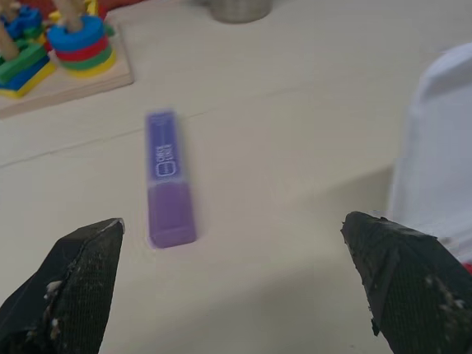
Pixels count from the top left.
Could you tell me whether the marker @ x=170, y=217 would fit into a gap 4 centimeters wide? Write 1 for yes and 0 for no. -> 1
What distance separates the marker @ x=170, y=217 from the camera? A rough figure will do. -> Roughly 18 centimeters from the viewpoint.
